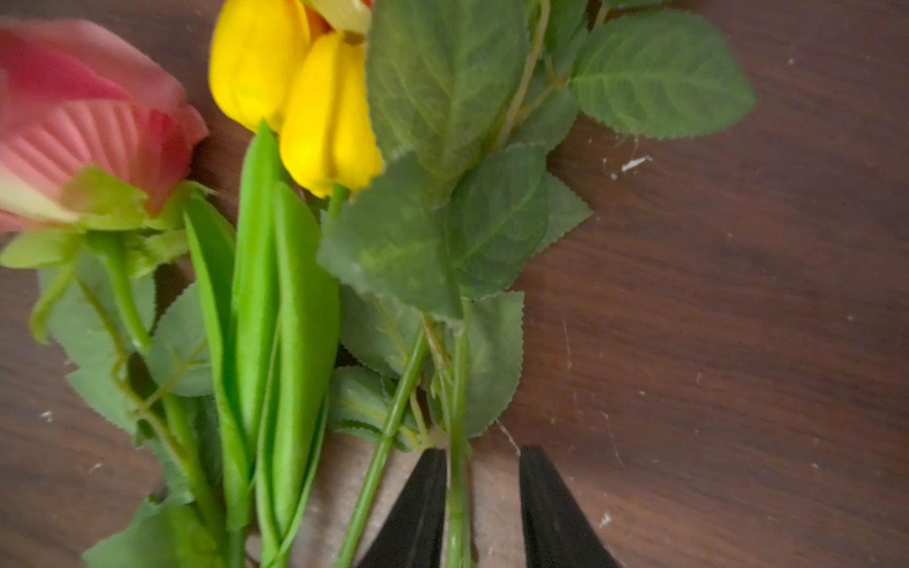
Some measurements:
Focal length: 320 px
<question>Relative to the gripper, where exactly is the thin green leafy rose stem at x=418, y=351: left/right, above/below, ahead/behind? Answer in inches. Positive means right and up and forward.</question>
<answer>(-0.6, +0.8, +0.9)</answer>
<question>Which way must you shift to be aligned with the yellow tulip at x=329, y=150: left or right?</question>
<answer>left</answer>
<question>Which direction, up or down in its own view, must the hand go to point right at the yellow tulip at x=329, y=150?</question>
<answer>up</answer>
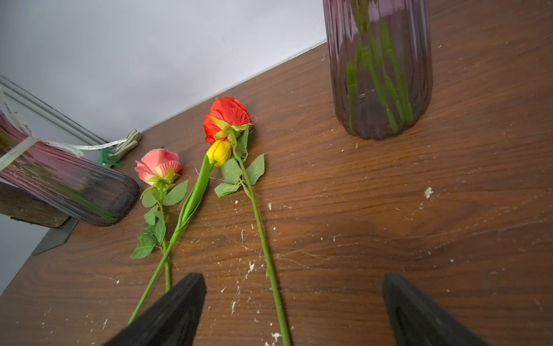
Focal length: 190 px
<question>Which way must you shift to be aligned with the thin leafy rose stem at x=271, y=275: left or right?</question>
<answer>left</answer>
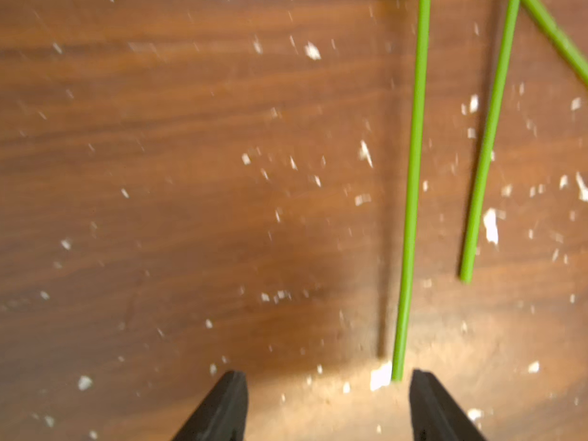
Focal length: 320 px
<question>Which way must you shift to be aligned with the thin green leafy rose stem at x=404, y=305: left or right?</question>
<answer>right</answer>
